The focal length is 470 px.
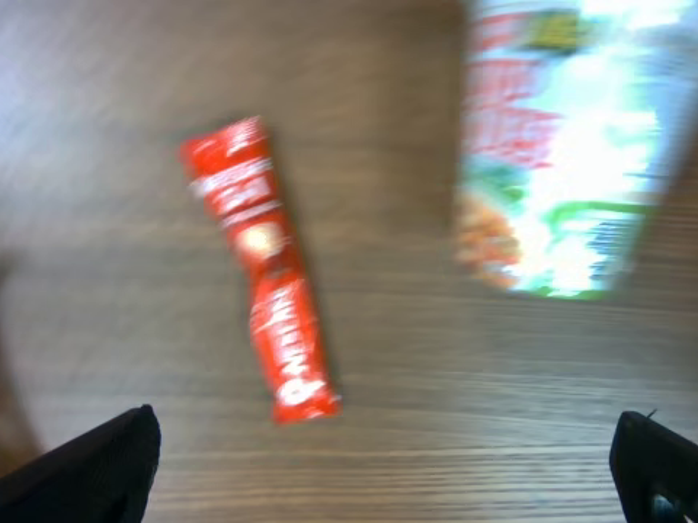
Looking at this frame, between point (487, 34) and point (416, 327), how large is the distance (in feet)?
0.487

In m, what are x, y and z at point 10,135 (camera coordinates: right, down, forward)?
(-0.153, -0.057, 0.224)

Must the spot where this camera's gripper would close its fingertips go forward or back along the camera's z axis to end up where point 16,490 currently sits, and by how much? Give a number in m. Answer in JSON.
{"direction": "back", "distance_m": 0.029}

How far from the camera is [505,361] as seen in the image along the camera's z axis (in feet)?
0.845

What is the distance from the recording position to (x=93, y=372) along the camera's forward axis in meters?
0.253

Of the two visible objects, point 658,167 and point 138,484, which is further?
point 658,167

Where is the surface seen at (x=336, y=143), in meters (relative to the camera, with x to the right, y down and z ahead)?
(-0.005, -0.057, 0.227)

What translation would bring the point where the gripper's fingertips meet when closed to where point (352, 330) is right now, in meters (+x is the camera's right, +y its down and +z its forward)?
(-0.005, 0.002, 0.156)

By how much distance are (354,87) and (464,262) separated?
0.103 m

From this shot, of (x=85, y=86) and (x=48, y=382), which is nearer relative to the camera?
(x=85, y=86)

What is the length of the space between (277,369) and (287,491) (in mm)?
79

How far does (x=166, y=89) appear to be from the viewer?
8.67 inches

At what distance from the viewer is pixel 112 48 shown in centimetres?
21.6

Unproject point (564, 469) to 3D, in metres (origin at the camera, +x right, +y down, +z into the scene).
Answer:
(0.132, 0.127, 0.276)

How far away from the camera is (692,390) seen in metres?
0.265

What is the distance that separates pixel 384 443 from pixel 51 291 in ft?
0.626

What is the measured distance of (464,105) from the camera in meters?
0.224

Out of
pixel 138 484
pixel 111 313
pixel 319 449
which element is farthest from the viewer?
pixel 319 449

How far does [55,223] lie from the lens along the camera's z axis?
0.234 m

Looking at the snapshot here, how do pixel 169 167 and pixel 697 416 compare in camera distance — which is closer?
pixel 169 167

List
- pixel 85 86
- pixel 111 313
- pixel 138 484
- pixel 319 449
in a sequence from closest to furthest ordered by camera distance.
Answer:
pixel 138 484 → pixel 85 86 → pixel 111 313 → pixel 319 449

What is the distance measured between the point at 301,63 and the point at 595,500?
0.305 m

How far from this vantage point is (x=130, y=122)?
223 mm

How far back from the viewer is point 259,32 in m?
0.215

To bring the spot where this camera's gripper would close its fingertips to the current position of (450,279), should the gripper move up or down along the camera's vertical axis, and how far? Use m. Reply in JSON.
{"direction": "up", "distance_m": 0.025}

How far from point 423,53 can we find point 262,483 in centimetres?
24.5

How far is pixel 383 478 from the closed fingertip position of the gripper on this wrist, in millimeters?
202
